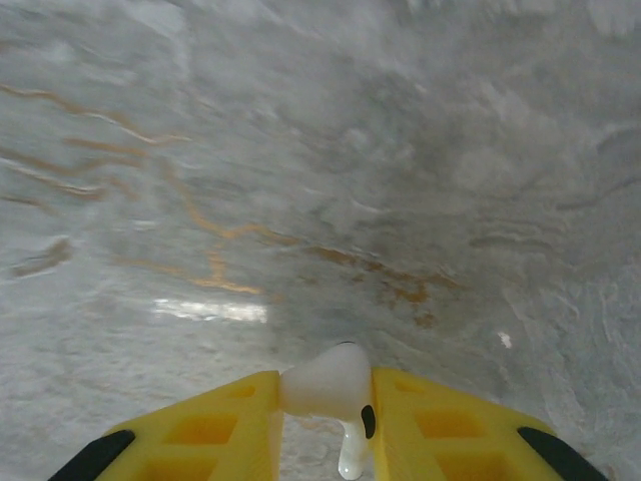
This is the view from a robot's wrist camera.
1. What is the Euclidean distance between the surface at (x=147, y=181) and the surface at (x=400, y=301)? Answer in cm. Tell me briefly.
Approximately 7.0 cm.
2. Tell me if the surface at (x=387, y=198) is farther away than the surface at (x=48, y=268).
No
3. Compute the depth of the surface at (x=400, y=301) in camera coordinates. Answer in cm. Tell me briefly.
9.6 cm or so.
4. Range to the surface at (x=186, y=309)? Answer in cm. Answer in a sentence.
I'd say 10.7 cm.
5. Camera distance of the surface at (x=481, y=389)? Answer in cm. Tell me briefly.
Approximately 9.9 cm.
